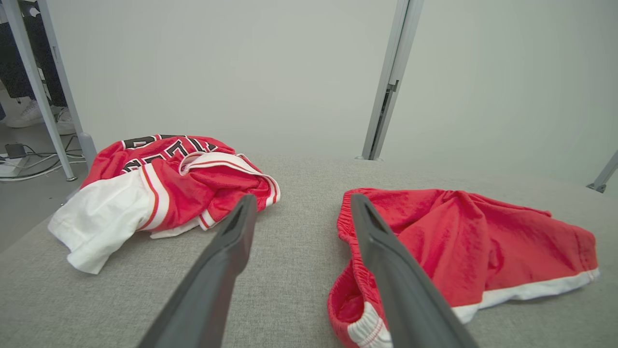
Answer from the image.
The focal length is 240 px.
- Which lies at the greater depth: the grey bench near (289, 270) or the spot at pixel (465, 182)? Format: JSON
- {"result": "spot at pixel (465, 182)"}
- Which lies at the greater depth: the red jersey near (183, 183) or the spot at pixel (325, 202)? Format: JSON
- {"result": "spot at pixel (325, 202)"}
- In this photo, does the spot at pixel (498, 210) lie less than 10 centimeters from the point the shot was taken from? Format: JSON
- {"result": false}
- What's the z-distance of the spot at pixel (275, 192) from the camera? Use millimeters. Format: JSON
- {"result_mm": 282}
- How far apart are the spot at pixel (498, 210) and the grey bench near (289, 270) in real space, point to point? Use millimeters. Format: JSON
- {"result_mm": 236}
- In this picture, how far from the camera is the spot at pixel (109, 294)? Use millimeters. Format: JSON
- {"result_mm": 188}
